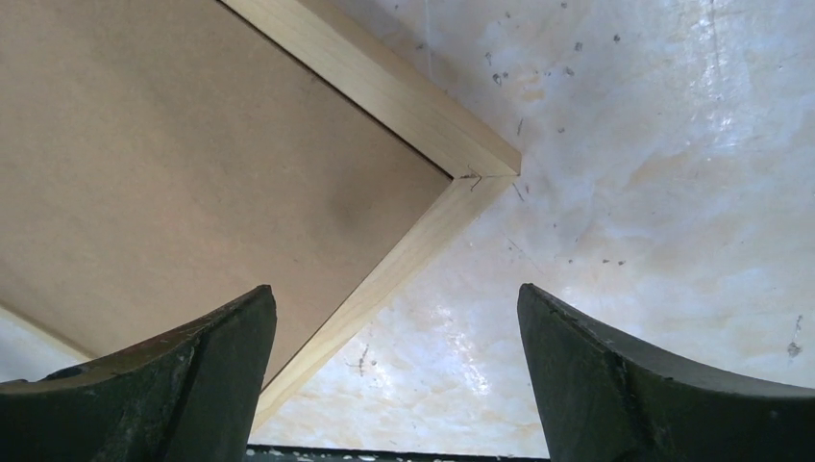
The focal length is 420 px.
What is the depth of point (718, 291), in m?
0.154
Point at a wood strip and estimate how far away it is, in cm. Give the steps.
Pixel: (318, 34)
Edge pixels: (358, 103), (395, 55)
Span in pixels = √((395 - 358)² + (103 - 55)²) = 61 px
Real span ≈ 2.0 cm
Distance = focal length × real span / span in pixels = 420 × 2.0 / 61 = 13.8 cm
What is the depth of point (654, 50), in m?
0.117
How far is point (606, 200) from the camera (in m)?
0.146
